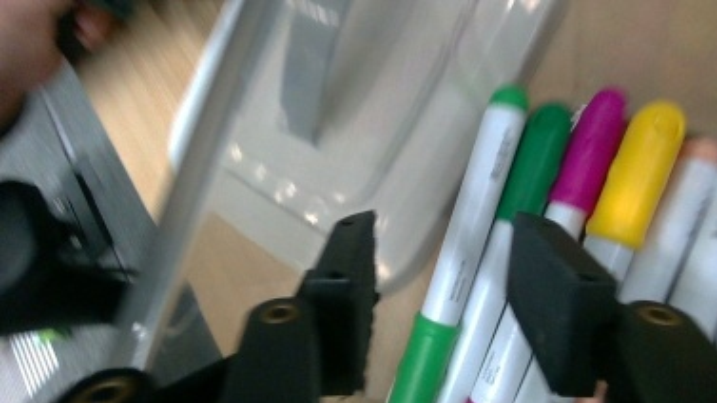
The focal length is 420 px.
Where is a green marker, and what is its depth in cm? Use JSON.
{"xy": [466, 257], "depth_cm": 14.9}
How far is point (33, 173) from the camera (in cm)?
144.4
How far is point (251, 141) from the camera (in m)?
0.228
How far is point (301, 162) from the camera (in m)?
0.214
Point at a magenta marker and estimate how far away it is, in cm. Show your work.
Position in the image: (584, 162)
Edge pixels: (567, 208), (615, 89)
Size in pixels = sqrt((615 - 567)**2 + (208 - 89)**2) = 128 px
Real size ~ 4.6 cm
Distance = focal length * real size / size in pixels = 420 * 4.6 / 128 = 15.1 cm
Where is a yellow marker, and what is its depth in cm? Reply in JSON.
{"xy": [638, 172], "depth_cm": 14.0}
